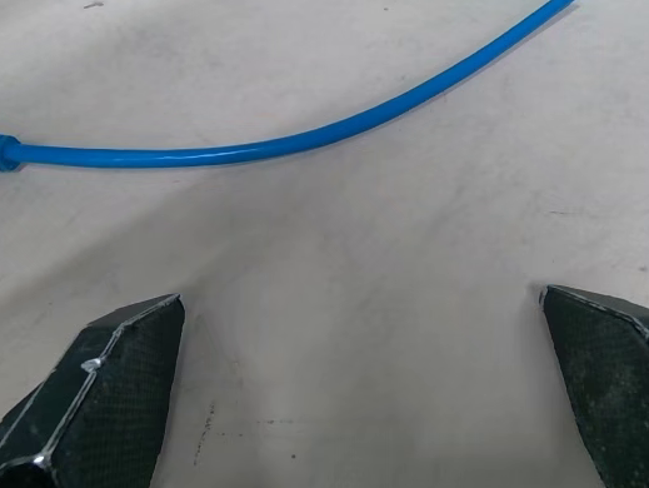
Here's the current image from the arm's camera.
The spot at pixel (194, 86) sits 16.0 centimetres from the camera.
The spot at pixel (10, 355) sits 10.2 centimetres from the camera.
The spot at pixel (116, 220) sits 12.4 centimetres from the camera.
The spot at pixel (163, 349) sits 8.5 centimetres from the camera.
